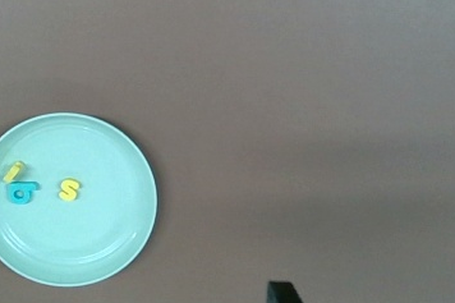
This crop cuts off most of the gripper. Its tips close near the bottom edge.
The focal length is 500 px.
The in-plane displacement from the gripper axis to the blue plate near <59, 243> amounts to 9.9 cm to the left and 13.8 cm down.
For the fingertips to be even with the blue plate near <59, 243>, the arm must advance 39.2 cm.
